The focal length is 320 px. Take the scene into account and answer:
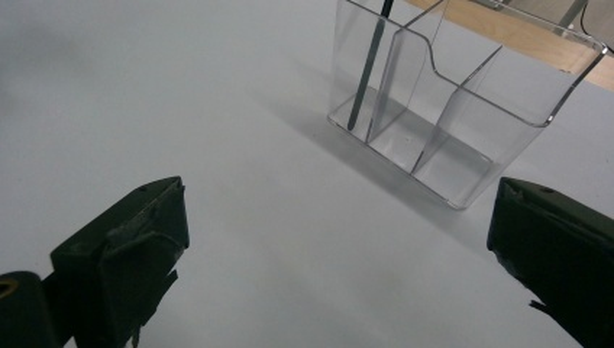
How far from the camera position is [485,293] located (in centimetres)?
18.7

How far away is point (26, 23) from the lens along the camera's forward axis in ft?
1.078

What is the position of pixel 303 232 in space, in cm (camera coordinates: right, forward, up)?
(-0.2, 20.6, -3.9)

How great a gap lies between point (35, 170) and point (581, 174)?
40.6cm

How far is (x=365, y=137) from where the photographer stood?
0.239 m

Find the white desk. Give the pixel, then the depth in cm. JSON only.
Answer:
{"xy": [217, 108], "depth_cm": 26.6}

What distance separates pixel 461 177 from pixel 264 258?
13.6 centimetres

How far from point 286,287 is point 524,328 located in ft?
0.451

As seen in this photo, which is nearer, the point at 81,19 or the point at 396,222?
the point at 396,222

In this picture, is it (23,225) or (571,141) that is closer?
(23,225)

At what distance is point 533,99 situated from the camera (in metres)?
0.197

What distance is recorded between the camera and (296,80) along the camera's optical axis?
28.7cm

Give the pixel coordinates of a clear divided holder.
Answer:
[464, 108]

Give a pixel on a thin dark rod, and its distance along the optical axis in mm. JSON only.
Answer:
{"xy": [365, 68], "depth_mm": 196}

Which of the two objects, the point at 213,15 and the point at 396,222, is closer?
the point at 396,222

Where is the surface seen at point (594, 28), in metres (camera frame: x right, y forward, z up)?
(1.368, 1.492, 0.690)

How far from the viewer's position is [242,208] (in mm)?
215

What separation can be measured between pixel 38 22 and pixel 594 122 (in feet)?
1.786

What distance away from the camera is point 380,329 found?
175 millimetres

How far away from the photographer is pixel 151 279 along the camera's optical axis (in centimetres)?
7.2
